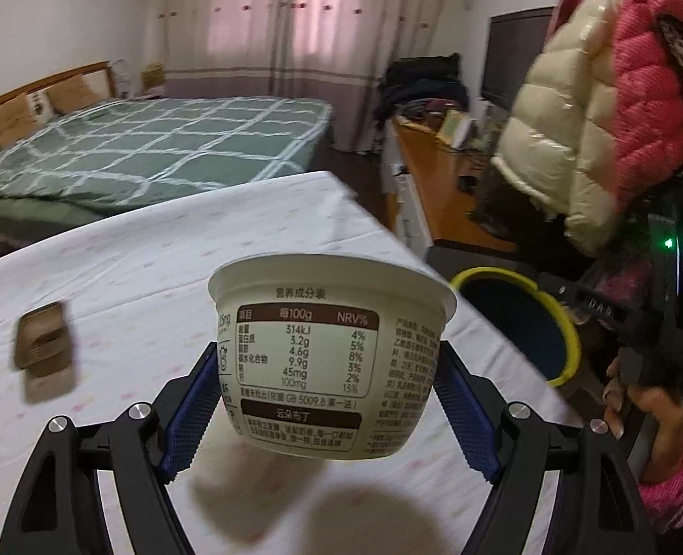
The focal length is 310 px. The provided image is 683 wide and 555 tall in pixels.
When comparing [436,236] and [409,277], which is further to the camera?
[436,236]

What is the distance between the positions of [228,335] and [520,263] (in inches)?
35.49

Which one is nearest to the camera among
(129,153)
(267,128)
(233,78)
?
(129,153)

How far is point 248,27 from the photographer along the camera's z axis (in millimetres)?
2164

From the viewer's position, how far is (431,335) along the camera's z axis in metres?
0.089

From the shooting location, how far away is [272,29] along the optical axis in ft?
7.139

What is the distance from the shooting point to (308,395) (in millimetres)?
73

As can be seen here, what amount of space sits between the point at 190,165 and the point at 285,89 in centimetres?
215.7

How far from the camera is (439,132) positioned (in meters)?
1.679

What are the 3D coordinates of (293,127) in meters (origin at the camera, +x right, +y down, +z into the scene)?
(-0.229, -0.730, 1.383)

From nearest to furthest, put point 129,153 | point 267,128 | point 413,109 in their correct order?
point 129,153
point 267,128
point 413,109

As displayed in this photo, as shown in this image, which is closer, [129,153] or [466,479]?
[466,479]

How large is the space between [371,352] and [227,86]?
3.297m

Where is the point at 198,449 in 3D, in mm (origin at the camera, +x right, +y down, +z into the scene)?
(-99, 123, 180)

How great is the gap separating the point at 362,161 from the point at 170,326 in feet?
9.085

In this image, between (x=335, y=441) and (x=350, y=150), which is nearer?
(x=335, y=441)

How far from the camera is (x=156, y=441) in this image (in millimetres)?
59

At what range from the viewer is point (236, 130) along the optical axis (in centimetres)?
130.2

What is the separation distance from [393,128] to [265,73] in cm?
161.2

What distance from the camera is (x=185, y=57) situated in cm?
229.8

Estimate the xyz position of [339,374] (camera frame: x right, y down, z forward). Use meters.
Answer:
(0.000, 0.024, 0.074)

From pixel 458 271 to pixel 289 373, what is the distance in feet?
2.722

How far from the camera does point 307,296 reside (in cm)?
7.8
